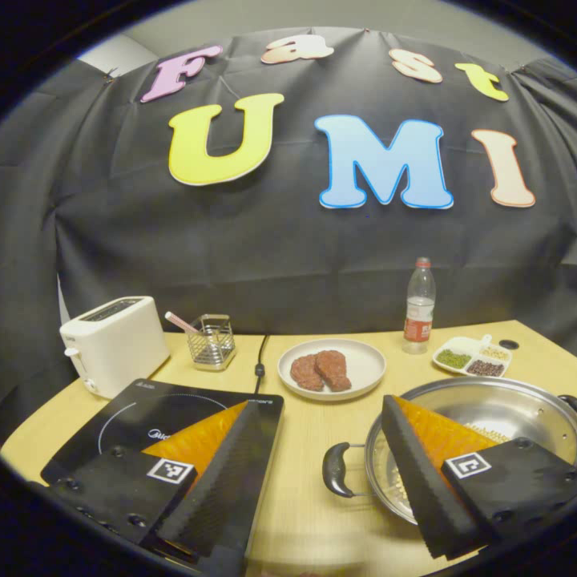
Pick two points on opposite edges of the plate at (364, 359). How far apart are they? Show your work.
Physical size: about 21.5 cm
Opposite edges: (278, 369), (385, 369)
Size in pixels = 385 - 278 = 107 px
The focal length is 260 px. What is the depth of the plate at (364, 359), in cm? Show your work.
Depth = focal length * physical size / size in pixels = 260 * 21.5 / 107 = 52.2 cm
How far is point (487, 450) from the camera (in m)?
0.063
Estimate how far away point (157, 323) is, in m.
0.528
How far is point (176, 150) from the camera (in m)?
0.542
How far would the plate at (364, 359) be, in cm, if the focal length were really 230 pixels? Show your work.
Depth = focal length * physical size / size in pixels = 230 * 21.5 / 107 = 46.2 cm
